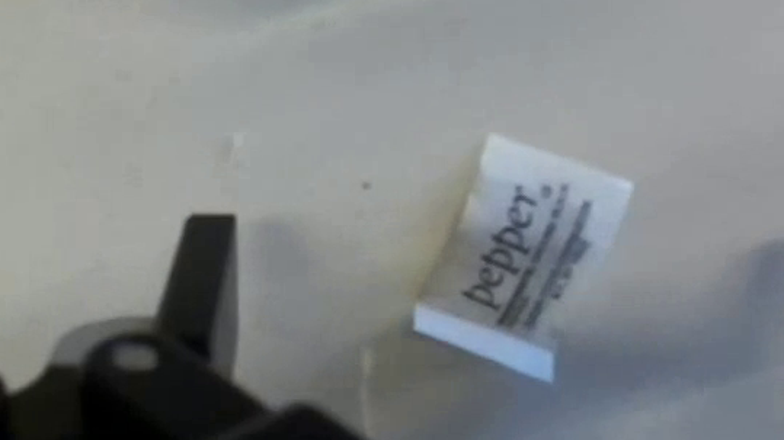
At its longest, the small white sachet near (544, 211) measures roughly four centimetres.
